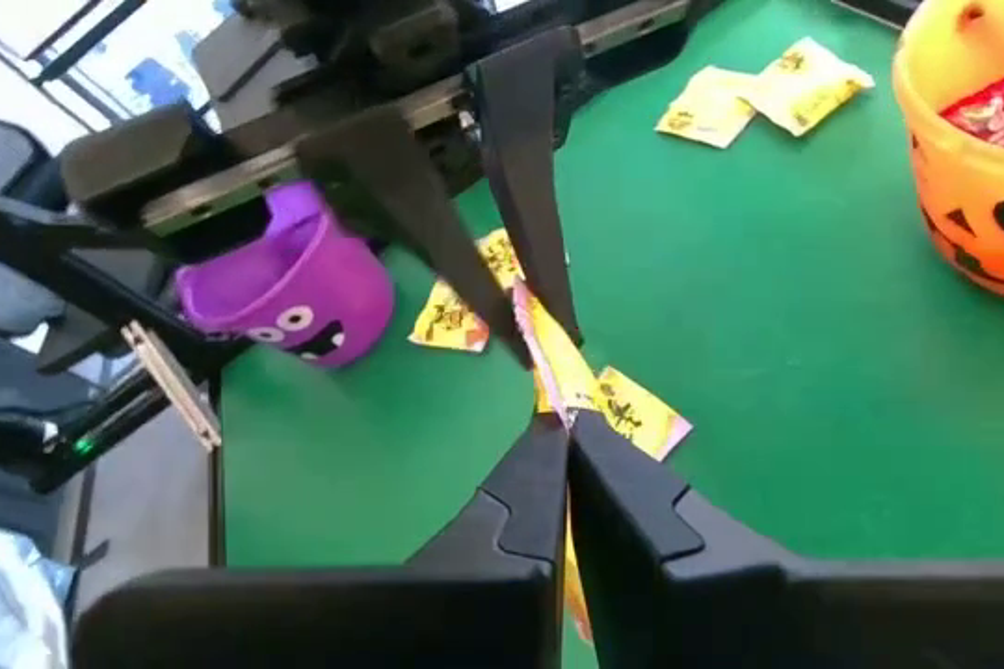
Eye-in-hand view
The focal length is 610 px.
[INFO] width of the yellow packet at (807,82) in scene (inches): 2.8
